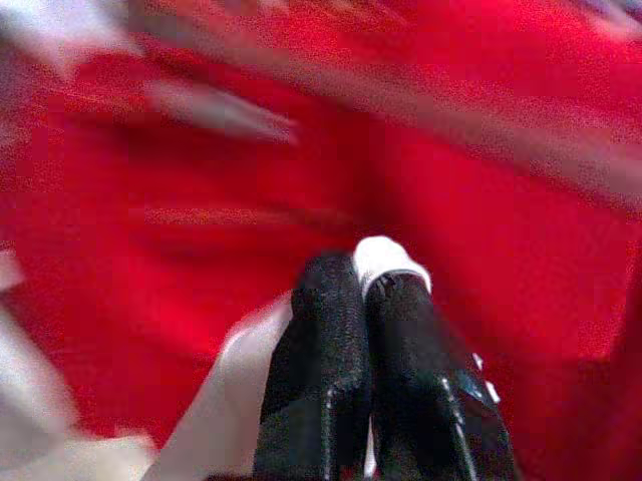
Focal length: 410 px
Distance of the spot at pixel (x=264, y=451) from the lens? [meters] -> Estimated at 0.055 meters.
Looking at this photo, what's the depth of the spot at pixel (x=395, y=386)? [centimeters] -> Estimated at 6.1 centimeters.
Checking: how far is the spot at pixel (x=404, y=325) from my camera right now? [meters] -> Estimated at 0.065 meters.
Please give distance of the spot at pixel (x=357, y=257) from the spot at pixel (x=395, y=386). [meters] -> roughly 0.032 meters
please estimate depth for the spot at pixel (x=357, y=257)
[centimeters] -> That's 8.7 centimeters.
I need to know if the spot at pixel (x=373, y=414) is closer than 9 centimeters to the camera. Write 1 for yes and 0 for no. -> 1
